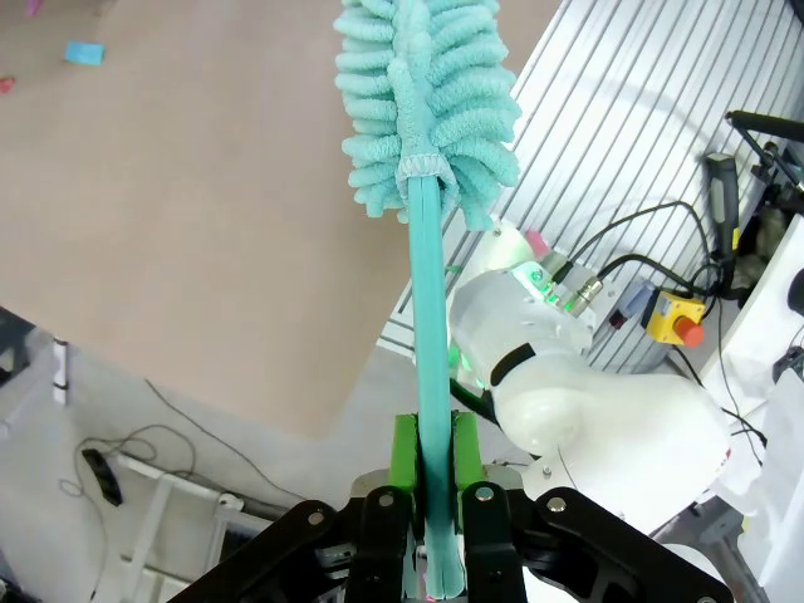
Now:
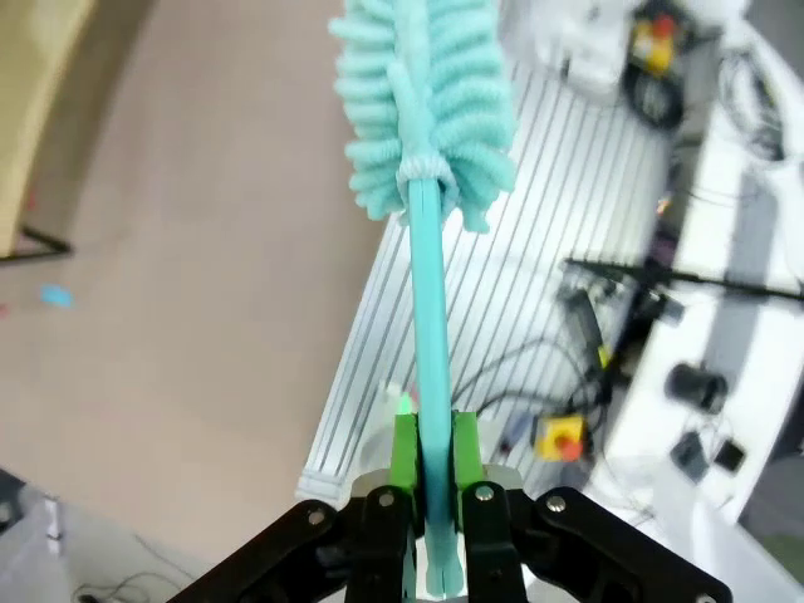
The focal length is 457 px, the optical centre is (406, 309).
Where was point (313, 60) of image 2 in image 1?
out of view
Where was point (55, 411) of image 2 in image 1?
[61, 213]
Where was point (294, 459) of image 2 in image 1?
[389, 290]
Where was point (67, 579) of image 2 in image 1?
[71, 431]
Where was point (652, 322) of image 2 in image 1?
[793, 216]
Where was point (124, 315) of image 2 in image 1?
[177, 72]
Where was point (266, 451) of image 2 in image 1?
[353, 276]
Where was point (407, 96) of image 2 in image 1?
moved
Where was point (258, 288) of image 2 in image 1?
hidden
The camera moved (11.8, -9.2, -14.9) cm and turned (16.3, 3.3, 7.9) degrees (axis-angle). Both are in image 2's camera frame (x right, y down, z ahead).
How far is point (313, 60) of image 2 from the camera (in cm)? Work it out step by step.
Match in image 1: out of view, so can't triangulate
Depth by eye ≈ 51.4 cm
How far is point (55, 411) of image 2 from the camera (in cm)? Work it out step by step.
Match in image 1: (61, 213)
Lens distortion: too large to triangulate
Depth by eye ≈ 52.0 cm
